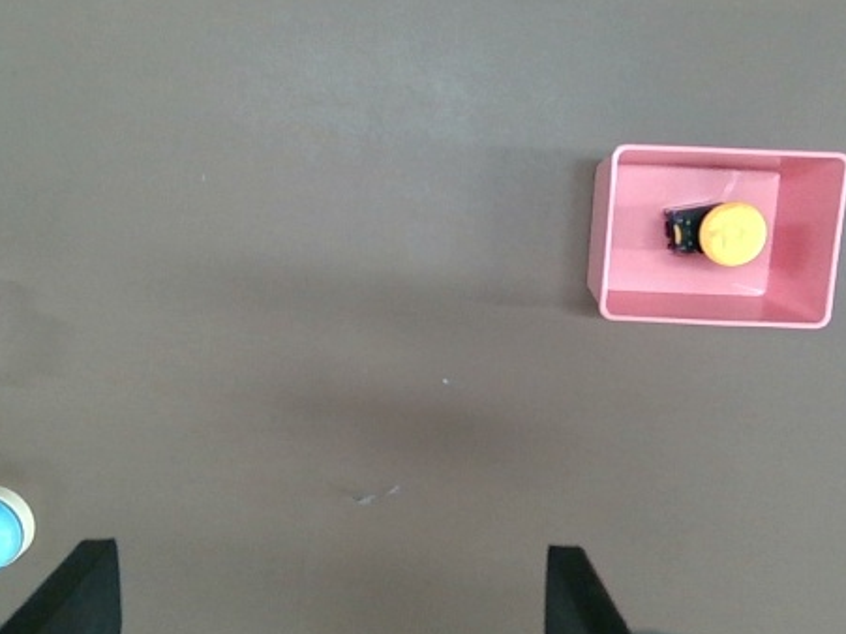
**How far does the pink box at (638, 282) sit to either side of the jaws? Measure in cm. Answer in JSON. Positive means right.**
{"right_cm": 19}

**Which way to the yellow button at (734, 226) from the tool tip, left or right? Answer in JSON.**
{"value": "right"}

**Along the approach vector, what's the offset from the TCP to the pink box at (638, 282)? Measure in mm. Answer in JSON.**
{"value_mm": 361}

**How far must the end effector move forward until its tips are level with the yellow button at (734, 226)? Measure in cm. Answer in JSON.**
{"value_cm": 28}

